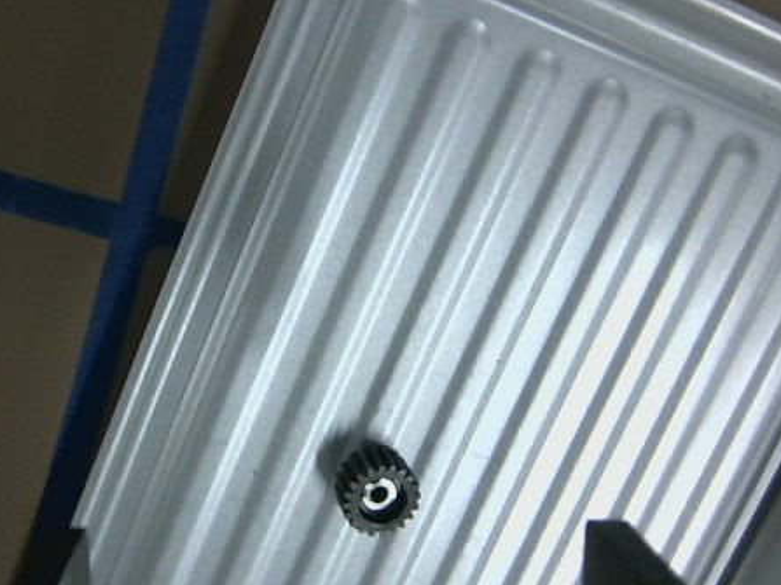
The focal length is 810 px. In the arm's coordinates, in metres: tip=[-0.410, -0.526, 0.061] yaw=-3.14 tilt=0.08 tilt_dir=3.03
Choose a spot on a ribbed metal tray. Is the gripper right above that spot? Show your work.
Ribbed metal tray: pixel (234, 269)
Spot straight below the gripper: (296, 433)
Gap right in the picture: about -0.016 m
Gap up in the picture: about 0.046 m
Picture right, in the arm's axes = (cos(yaw), sin(yaw)) = (cos(-3.14), sin(-3.14)) = (-1.000, -0.002)
Picture up, in the arm's axes = (-sin(yaw), cos(yaw)) = (0.002, -1.000)
Move = gap right * picture right + gap up * picture up = -0.016 * (-1.000, -0.002) + 0.046 * (0.002, -1.000) = (0.016, -0.046) m
Target = tip + move = (-0.410, -0.526) + (0.016, -0.046) = (-0.394, -0.572) m
Length of the move = sqrt(0.016^2 + (-0.046)^2) = 0.049 m
Lined up (within 0.02 m)? 0.049 >= 0.02, so no
